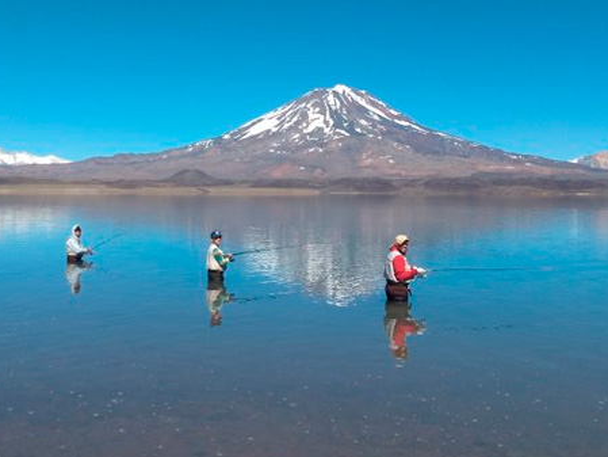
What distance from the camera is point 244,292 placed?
18.2m

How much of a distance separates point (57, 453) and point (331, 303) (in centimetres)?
933

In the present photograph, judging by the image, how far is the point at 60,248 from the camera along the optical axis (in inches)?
1117

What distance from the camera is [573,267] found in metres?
23.1

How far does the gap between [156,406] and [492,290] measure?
1143cm

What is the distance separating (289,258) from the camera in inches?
994

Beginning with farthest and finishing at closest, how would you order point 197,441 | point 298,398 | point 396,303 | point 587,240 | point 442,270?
point 587,240, point 442,270, point 396,303, point 298,398, point 197,441

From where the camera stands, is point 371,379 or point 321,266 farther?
point 321,266

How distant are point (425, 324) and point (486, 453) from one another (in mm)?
6484

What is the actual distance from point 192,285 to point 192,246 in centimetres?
1073

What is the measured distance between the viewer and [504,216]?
53827mm

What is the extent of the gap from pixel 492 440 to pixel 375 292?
9832mm

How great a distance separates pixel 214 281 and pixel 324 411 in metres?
9.84

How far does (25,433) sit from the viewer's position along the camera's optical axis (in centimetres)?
843

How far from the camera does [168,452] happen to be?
7.90 meters

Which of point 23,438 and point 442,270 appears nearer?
point 23,438

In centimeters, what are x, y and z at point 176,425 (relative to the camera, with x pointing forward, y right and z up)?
(865, -155, -239)

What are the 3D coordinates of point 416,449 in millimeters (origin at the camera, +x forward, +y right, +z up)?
(7997, 1264, -2483)

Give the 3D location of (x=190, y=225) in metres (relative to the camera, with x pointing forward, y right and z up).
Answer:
(41.81, -6.69, 0.16)

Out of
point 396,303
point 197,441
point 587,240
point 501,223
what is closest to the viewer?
point 197,441

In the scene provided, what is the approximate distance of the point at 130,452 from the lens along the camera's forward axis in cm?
792

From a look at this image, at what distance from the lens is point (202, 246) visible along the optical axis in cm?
2964
